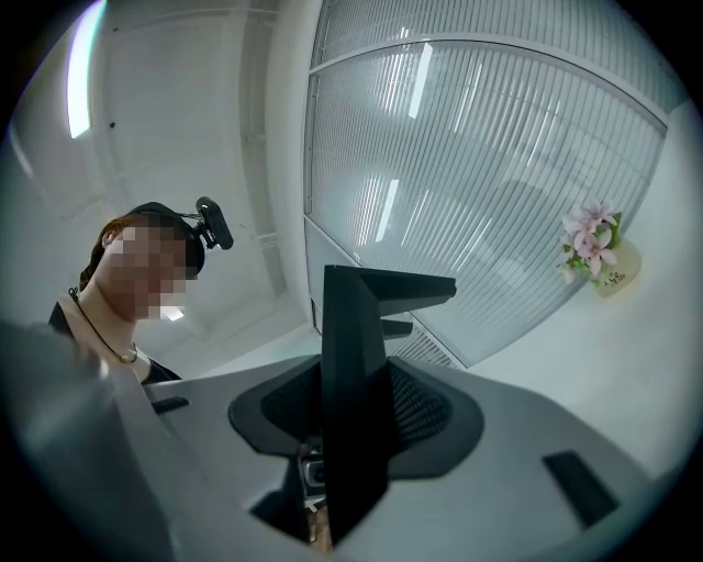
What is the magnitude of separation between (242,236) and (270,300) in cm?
145.0

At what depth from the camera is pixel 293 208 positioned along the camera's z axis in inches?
57.31

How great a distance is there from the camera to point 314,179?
1088 mm

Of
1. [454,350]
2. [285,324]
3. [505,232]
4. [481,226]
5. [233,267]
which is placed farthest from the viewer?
[285,324]

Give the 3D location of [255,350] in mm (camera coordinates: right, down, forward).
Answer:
(-1710, 1270, 2477)

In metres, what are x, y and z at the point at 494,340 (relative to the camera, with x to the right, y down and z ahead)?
(0.527, 0.241, 0.494)

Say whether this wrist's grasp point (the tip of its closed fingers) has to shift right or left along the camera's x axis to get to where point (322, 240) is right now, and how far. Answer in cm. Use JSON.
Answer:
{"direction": "left", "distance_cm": 24.6}

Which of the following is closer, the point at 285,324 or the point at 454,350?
the point at 454,350

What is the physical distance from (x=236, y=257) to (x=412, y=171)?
252.6cm

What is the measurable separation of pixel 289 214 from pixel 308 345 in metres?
2.064

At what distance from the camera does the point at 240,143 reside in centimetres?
127.4

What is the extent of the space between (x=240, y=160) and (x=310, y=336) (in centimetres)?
271.3

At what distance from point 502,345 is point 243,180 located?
2.562 metres

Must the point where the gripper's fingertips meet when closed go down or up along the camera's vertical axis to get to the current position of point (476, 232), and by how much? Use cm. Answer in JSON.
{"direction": "up", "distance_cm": 19.7}

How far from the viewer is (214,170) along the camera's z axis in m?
1.310

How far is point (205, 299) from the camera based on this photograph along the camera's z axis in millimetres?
2116

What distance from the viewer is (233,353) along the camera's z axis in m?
2.345

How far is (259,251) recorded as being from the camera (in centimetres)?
231.6

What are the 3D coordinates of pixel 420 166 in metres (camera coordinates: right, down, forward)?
(0.233, -0.397, 0.508)

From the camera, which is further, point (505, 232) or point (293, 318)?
point (293, 318)

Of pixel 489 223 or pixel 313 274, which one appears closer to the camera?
pixel 489 223

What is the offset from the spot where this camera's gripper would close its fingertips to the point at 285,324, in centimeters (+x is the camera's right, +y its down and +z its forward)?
(-128.2, 82.3, 277.1)

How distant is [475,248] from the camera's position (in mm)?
473

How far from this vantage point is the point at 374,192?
2.365 ft

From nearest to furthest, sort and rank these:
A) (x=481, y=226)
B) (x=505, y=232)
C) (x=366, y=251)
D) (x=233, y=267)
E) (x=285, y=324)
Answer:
(x=505, y=232) → (x=481, y=226) → (x=366, y=251) → (x=233, y=267) → (x=285, y=324)

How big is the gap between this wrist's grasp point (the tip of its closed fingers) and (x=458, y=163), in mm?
599

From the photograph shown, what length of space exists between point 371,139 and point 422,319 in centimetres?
85.8
